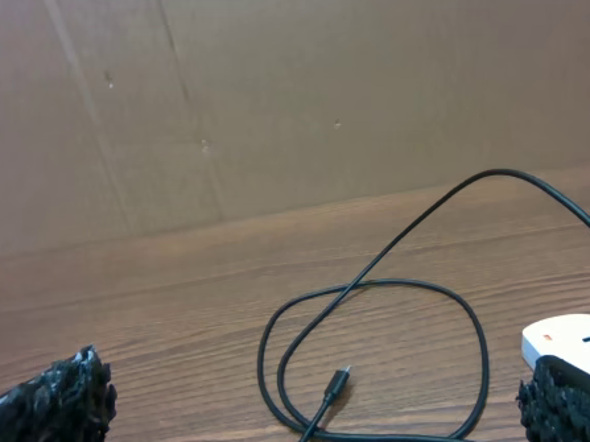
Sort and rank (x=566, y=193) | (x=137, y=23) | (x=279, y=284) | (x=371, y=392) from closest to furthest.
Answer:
(x=371, y=392), (x=279, y=284), (x=566, y=193), (x=137, y=23)

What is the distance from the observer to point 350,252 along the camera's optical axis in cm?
50.0

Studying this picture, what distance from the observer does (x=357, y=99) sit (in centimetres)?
57.8

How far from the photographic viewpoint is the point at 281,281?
1.562 ft

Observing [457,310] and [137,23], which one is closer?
[457,310]

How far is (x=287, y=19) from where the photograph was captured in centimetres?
54.3

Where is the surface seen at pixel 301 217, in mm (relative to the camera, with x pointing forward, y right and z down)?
(616, 10, -6)

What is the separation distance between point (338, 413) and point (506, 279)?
0.210 m

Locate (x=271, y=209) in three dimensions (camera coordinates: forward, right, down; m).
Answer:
(0.651, -0.035, -0.018)

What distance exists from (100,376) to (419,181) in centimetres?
57.8

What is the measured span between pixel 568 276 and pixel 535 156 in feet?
0.906

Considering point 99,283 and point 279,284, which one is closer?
point 279,284

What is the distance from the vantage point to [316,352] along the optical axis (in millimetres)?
366

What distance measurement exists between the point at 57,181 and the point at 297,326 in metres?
0.462

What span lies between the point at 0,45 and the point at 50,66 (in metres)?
0.064

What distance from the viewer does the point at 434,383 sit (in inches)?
12.16

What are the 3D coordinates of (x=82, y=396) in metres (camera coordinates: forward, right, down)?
(0.086, -0.041, 0.034)

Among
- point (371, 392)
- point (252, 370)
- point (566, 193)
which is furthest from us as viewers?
point (566, 193)

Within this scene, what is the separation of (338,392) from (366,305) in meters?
0.117

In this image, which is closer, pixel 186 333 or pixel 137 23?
pixel 186 333

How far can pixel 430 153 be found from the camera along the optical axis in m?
0.601

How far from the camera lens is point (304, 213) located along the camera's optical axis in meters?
0.628

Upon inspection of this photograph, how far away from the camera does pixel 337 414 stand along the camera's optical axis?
0.304 meters
